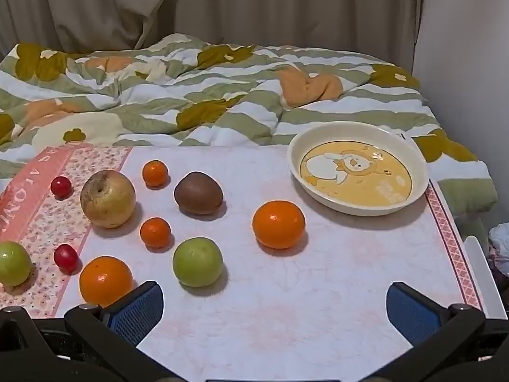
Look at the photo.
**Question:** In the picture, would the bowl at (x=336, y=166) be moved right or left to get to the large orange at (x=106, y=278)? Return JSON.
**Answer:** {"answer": "left"}

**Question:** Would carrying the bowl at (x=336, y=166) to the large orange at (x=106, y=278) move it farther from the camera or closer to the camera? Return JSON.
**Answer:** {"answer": "closer"}

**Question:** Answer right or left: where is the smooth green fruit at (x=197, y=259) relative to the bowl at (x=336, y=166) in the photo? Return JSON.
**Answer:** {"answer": "left"}

